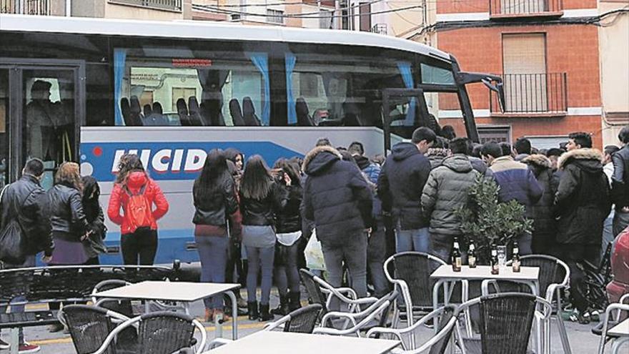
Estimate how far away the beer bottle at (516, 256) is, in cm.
660.9
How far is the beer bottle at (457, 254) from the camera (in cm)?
668.0
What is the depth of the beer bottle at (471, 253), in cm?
694.9
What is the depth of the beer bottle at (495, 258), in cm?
669.1
